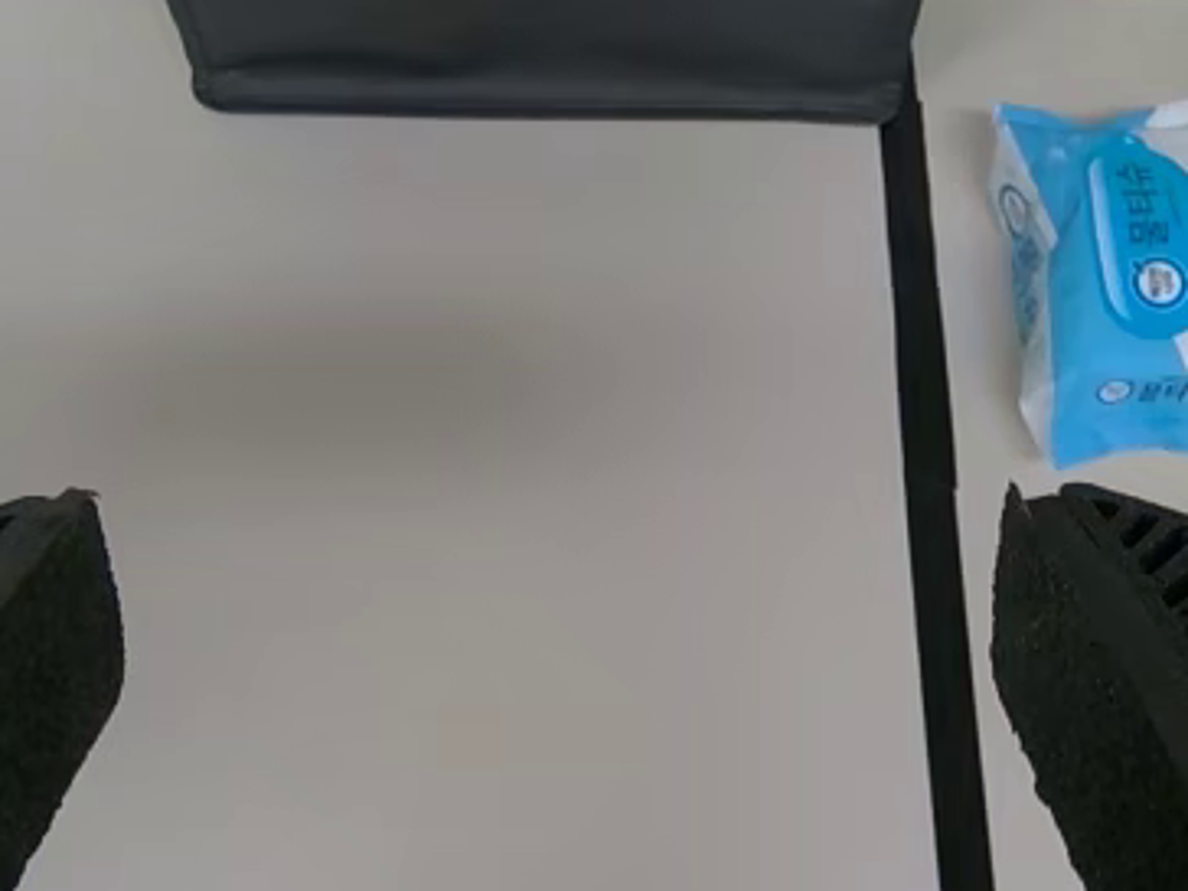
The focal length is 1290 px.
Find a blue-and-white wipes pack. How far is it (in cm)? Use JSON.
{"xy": [1137, 314], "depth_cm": 44.2}
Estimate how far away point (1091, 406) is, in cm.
44.9
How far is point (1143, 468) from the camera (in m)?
0.47
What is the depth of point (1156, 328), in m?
0.44
